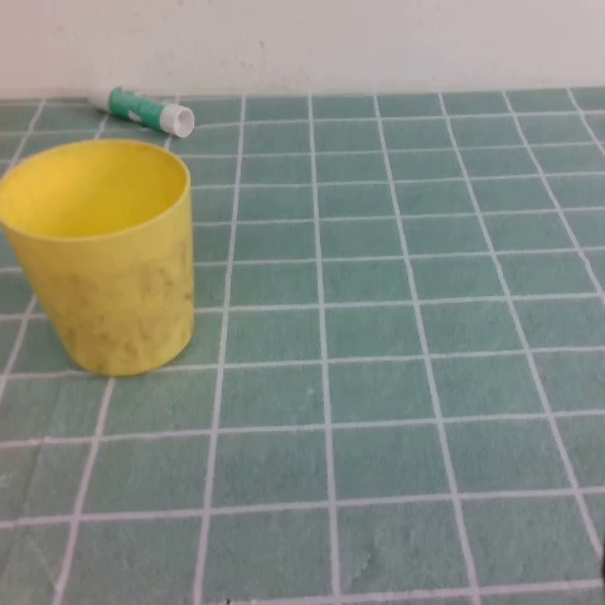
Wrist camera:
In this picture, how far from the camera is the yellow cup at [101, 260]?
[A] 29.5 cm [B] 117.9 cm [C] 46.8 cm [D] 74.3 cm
[A] 29.5 cm
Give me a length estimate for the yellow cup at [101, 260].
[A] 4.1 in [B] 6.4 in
[A] 4.1 in
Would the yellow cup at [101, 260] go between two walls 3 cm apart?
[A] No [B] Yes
[A] No
